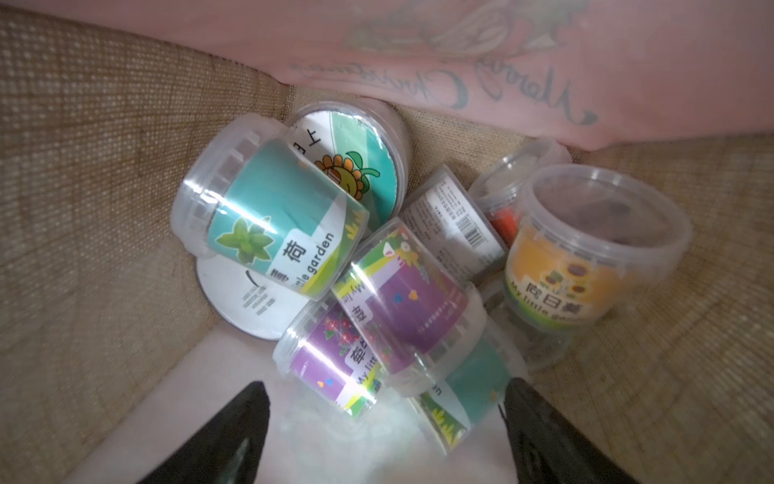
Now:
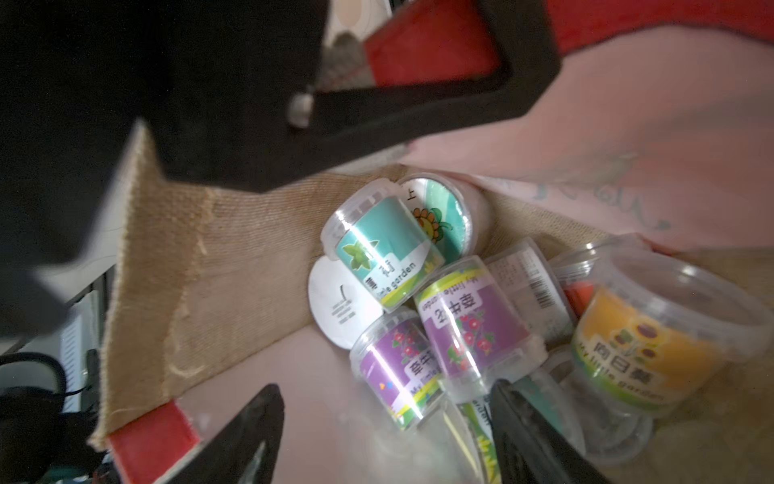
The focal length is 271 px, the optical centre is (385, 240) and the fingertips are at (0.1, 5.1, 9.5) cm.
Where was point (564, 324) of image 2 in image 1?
[497, 253]
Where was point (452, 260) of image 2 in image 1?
[382, 221]
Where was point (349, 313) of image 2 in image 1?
[267, 301]
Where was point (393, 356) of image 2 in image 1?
[329, 348]
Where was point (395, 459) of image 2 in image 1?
[352, 442]
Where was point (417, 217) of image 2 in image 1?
[328, 168]
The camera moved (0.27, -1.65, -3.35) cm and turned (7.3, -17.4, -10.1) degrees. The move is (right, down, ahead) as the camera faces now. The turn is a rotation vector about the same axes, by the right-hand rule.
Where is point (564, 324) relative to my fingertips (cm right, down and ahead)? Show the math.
In image 1: (497, 253)
Lens distortion: small
Without the rotation = (497, 253) rotated by (-7.3, 17.4, 10.1) degrees = (606, 327)
Disparity in x = 606 - 564 = 42 px
Pixels from centre = 606 - 385 = 221 px
Depth = (focal length * move right - pixels from centre * move ahead) / disparity = (271 * 0.27 - 221 * (-3.35)) / 42 = (73.17 - (-740.35)) / 42 = 813.52 / 42 = 19.4 cm
Right of the camera: about 12.9 cm
Down from the camera: about 5.7 cm
From the fingertips = (right, down, depth) - fingertips = (12.9, 5.7, 19.4) - (0.1, 5.1, 9.5) = (12.8, 0.6, 9.9) cm
Is that point where the fingertips would close? no
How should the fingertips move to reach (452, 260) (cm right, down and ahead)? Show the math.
In image 1: (382, 221)
Lens distortion: small, but non-square pixels can throw off triangulation
Depth by eye: about 20.6 cm
Right of the camera = (x - centre x) * depth / focal length = (452 - 385) * 20.6 / 271 = 5.1 cm
Down from the camera = (y - centre y) * depth / focal length = (260 - 240) * 20.6 / 271 = 1.5 cm
From the fingertips = (right, down, depth) - fingertips = (5.1, 1.5, 20.6) - (0.1, 5.1, 9.5) = (5.0, -3.6, 11.1) cm
Is that point where the fingertips would close? no
